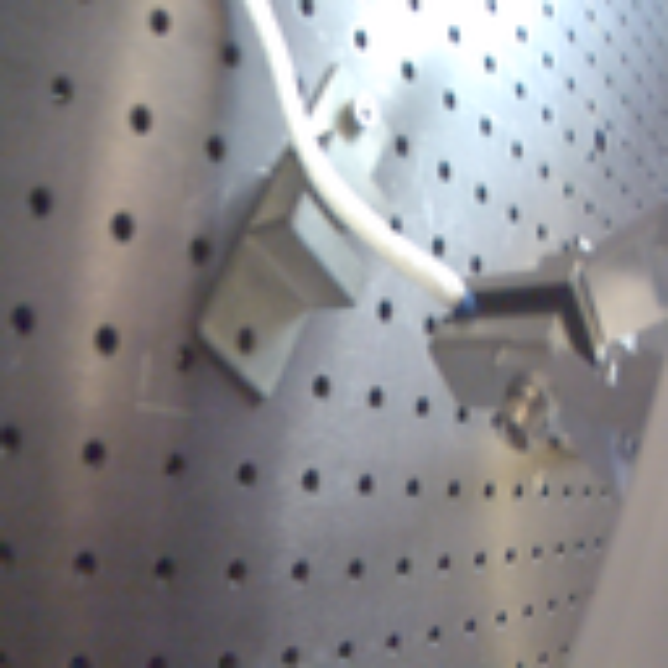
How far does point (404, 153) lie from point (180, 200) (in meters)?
0.091

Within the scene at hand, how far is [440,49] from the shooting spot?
212 millimetres

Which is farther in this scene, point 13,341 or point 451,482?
point 451,482

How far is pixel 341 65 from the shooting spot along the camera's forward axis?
0.599ft

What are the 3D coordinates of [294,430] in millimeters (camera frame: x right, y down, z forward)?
(-14, 22, 175)

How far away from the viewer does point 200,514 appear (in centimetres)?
15.6

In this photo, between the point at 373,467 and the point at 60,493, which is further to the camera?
the point at 373,467

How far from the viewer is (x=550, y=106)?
0.260 metres

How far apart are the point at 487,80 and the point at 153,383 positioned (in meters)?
0.173

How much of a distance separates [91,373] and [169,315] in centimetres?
2.6

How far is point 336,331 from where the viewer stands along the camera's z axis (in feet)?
0.603

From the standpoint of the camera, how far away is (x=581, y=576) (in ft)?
0.950

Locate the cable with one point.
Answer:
[341,185]

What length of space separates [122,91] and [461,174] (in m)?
0.137

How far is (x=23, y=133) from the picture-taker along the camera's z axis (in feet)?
0.405

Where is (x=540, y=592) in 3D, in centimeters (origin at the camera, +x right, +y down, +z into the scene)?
(10.5, 10.0, 26.3)

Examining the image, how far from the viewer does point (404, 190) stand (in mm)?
201

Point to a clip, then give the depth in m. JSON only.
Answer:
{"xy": [273, 273], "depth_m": 0.165}

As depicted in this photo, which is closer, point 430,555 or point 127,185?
point 127,185
